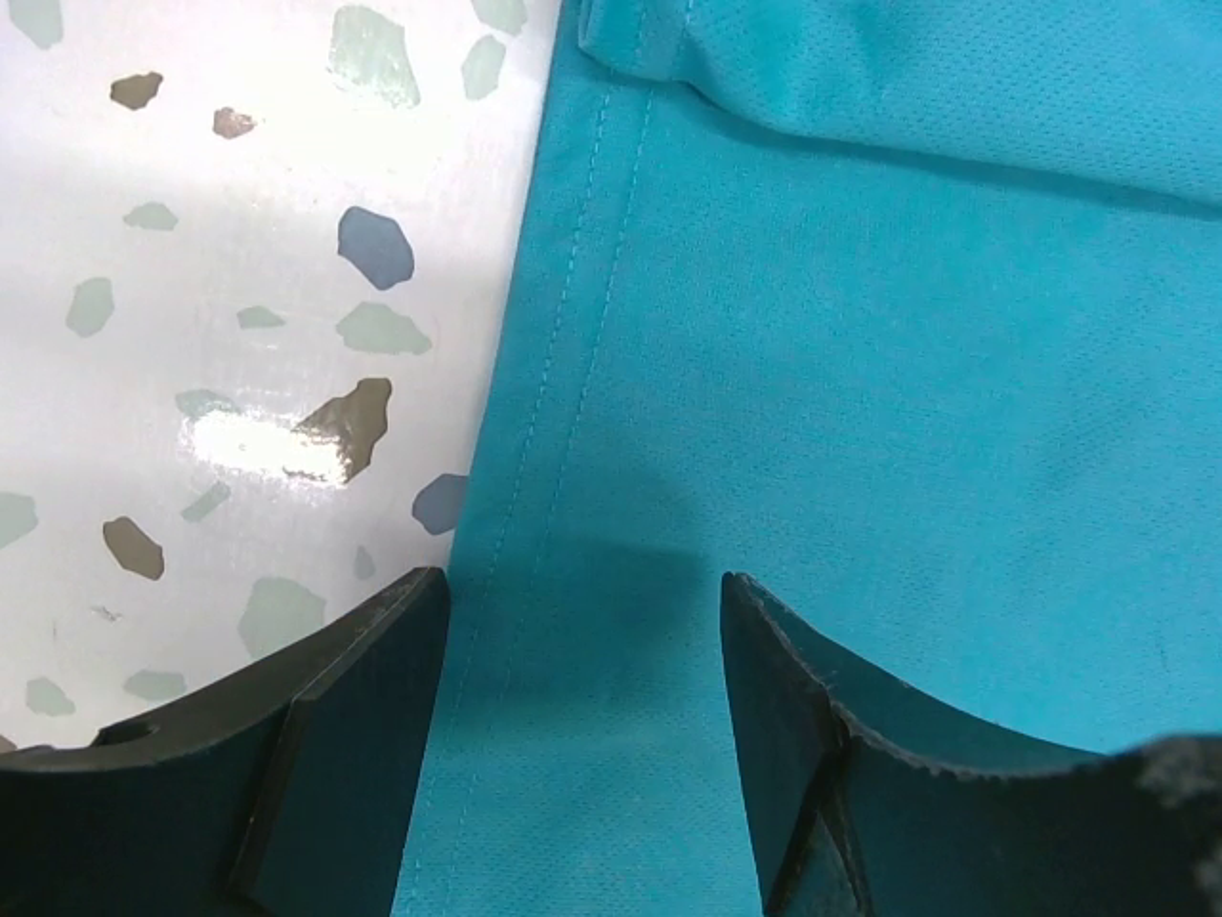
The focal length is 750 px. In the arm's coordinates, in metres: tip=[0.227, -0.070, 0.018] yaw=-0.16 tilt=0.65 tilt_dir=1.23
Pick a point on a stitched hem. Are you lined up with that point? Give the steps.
Stitched hem: at (573, 287)
Spot straight below the gripper: (578, 574)
Error right in the picture ≈ 0.000 m
Error up in the picture ≈ 0.058 m
Picture right, in the arm's axes = (cos(yaw), sin(yaw)) = (cos(-0.16), sin(-0.16)) = (0.987, -0.159)
Picture up, in the arm's axes = (-sin(yaw), cos(yaw)) = (0.159, 0.987)
Move = error right × picture right + error up × picture up = 0.000 × (0.987, -0.159) + 0.058 × (0.159, 0.987) = (0.009, 0.057) m
Target = tip + move = (0.227, -0.070) + (0.009, 0.057) = (0.236, -0.013) m
Length of the move = √(0.009² + 0.057²) = 0.058 m
Lined up (within 0.02 m)? 0.058 ≥ 0.02, so no
